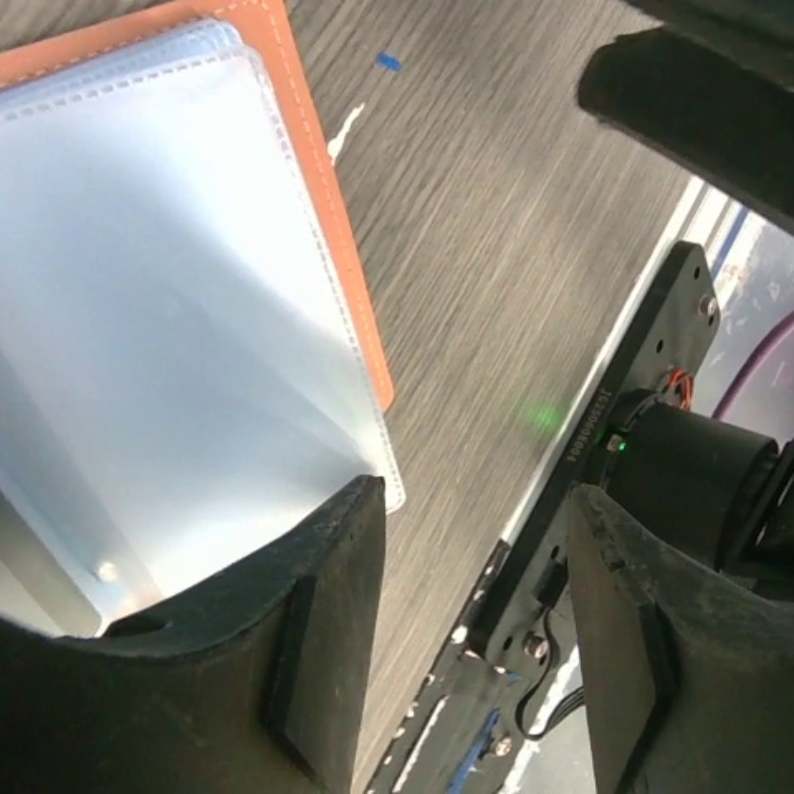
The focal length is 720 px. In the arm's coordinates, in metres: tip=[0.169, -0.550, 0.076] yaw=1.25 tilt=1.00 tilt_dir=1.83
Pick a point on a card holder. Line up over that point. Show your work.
Card holder: pixel (63, 232)
Spot straight below the gripper: (341, 436)
Error right in the picture ~ -0.053 m
Error up in the picture ~ 0.056 m
Picture right, in the arm's axes = (cos(yaw), sin(yaw)) = (cos(1.25), sin(1.25)) = (0.315, 0.949)
Picture up, in the arm's axes = (-sin(yaw), cos(yaw)) = (-0.949, 0.315)
Move = error right * picture right + error up * picture up = -0.053 * (0.315, 0.949) + 0.056 * (-0.949, 0.315) = (-0.070, -0.033) m
Target = tip + move = (0.169, -0.550) + (-0.070, -0.033) = (0.099, -0.583) m
Distance to move = sqrt((-0.070)**2 + (-0.033)**2) = 0.077 m
Already lined up (within 0.02 m)? 0.077 >= 0.02, so no
